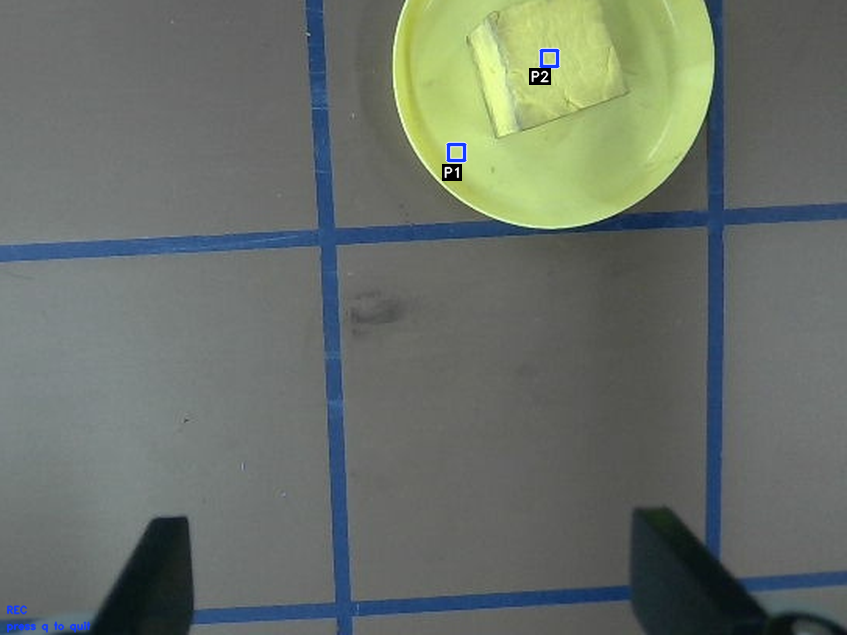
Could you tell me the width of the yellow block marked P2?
7.6 centimeters

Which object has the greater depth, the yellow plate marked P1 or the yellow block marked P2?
The yellow plate

